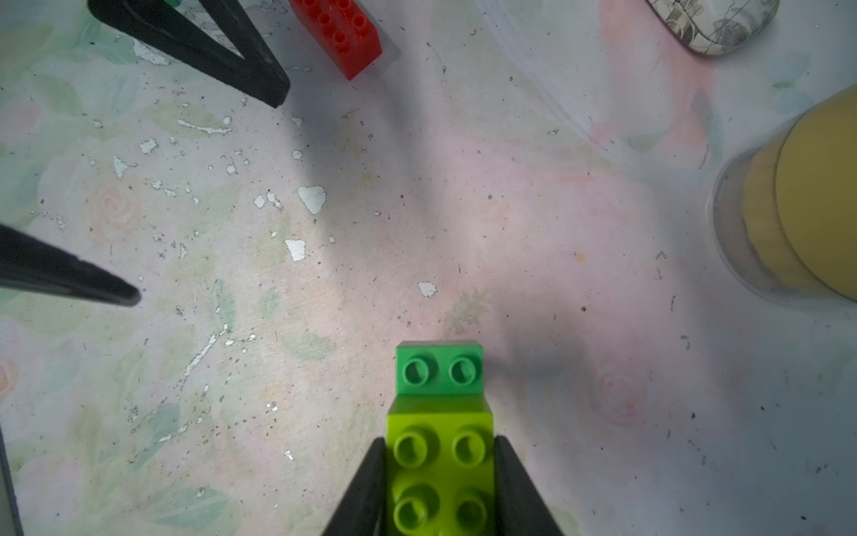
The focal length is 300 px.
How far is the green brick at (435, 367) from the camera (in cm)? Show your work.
True span: about 2.8 cm
Edge pixels: (396, 368), (482, 367)
Span in pixels = sqrt((482 - 396)^2 + (368 - 367)^2) = 86 px
Depth = focal length * true span / span in pixels = 300 * 2.8 / 86 = 9.8 cm
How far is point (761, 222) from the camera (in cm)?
16.9
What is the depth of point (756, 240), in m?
0.177
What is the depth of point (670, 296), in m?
0.209
